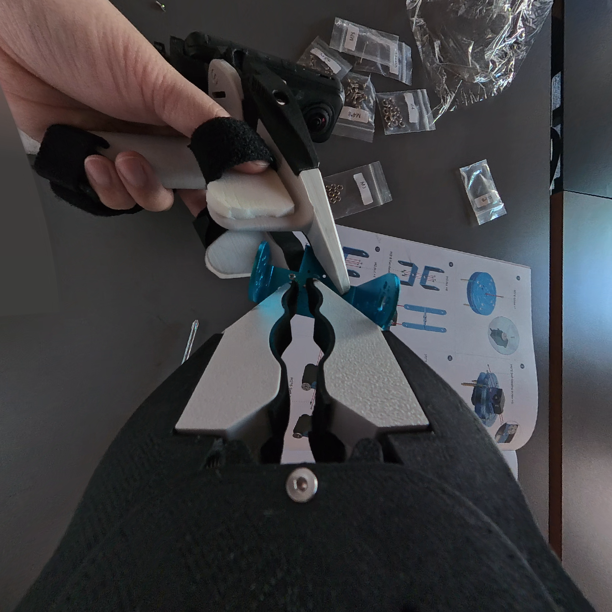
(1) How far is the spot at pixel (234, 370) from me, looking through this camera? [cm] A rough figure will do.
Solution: 8 centimetres, roughly.
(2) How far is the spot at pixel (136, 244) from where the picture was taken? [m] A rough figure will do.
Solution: Estimated at 0.20 metres.
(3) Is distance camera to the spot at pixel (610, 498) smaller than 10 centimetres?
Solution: nope
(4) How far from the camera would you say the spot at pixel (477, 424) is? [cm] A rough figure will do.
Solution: Somewhere near 6 centimetres.
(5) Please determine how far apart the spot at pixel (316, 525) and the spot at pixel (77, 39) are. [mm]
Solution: Around 168 millimetres.
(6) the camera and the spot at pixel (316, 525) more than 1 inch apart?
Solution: yep
